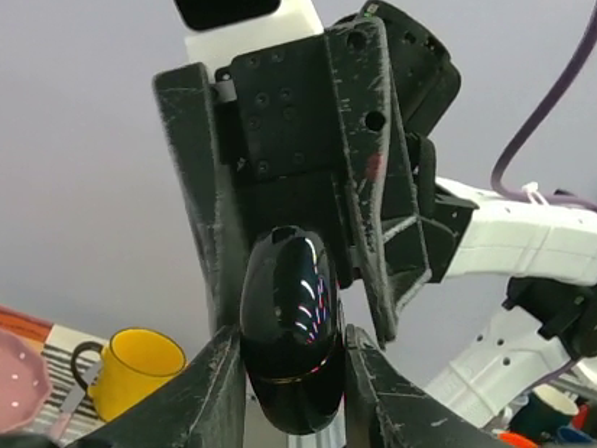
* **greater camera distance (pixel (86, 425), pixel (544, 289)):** Pixel (86, 425)
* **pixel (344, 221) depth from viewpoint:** 22.9 cm
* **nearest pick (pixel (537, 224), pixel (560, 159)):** Pixel (537, 224)
